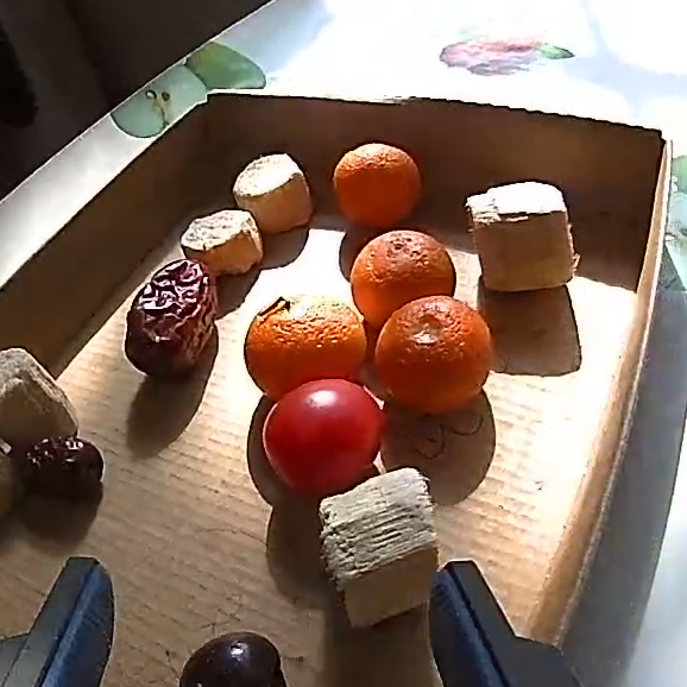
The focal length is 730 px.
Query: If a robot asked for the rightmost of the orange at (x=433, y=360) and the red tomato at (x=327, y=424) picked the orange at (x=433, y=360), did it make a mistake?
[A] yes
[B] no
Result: B
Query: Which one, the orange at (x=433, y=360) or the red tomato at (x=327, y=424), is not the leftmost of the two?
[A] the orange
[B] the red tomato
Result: A
